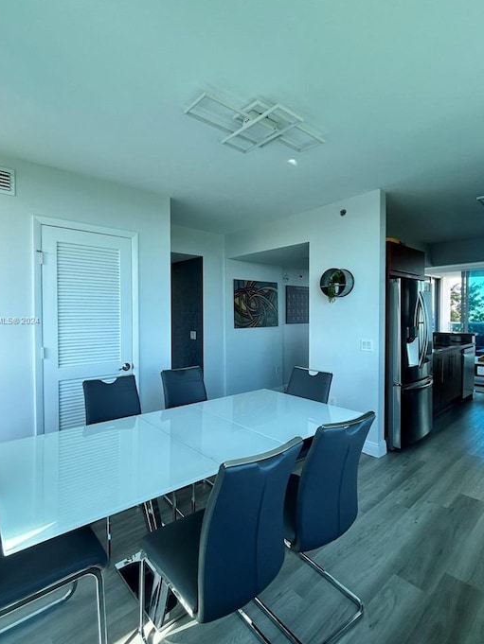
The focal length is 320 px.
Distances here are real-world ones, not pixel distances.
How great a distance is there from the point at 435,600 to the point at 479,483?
1.58 metres

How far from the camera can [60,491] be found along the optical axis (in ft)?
4.05

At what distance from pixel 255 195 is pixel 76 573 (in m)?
3.32

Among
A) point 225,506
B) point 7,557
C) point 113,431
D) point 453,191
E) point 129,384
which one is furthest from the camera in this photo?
point 453,191

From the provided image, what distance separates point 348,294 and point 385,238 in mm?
667

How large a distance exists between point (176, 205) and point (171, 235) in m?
0.91

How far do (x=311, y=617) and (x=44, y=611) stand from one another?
1.32 metres

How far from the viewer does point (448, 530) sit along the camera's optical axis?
2.28 m

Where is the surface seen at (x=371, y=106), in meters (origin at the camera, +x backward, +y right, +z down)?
(-1.97, 0.75, -1.28)

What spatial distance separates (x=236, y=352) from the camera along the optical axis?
5270mm

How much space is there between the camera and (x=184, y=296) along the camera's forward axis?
534 cm

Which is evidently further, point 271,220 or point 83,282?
point 271,220

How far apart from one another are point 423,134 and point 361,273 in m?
1.42

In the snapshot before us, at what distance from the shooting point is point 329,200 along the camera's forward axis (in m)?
3.71

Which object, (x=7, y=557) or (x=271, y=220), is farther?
(x=271, y=220)

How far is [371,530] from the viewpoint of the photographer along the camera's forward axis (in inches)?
88.7

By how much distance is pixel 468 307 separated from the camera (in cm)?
836

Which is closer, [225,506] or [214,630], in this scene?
[225,506]

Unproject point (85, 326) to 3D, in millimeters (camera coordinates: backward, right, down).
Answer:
(-2868, -1441, 40)

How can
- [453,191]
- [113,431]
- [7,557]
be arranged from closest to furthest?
[7,557] → [113,431] → [453,191]

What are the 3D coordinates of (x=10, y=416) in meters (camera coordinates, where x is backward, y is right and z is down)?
(-2.47, -1.86, 0.76)

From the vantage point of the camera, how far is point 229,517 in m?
1.06

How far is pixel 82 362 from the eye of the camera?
2850mm
